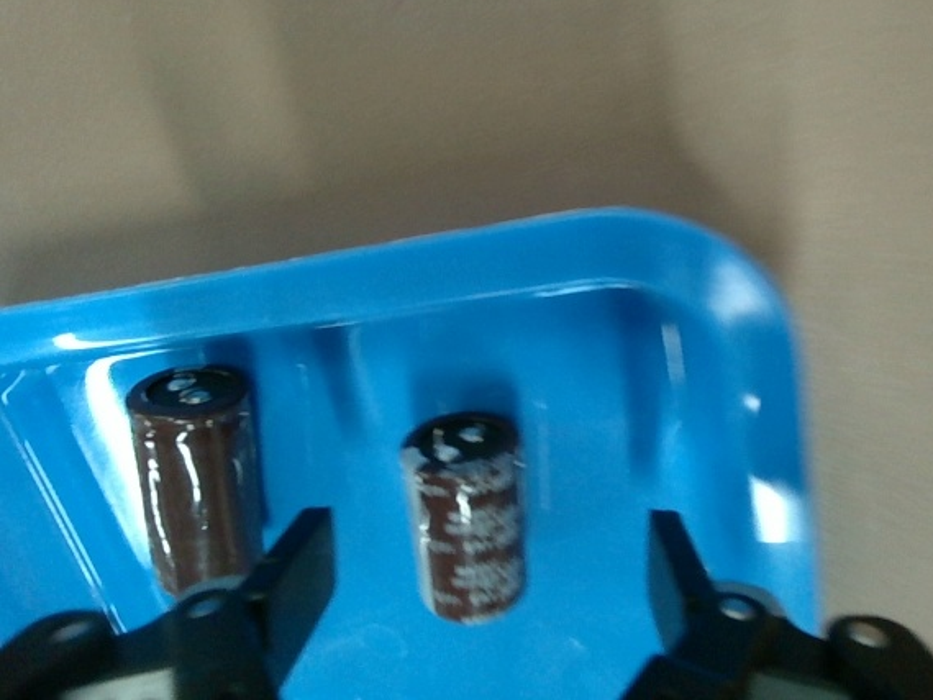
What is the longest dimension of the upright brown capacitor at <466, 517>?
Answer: 5.4 cm.
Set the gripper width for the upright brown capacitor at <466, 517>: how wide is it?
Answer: 2.8 cm.
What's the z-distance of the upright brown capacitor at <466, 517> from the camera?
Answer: 15.6 cm.
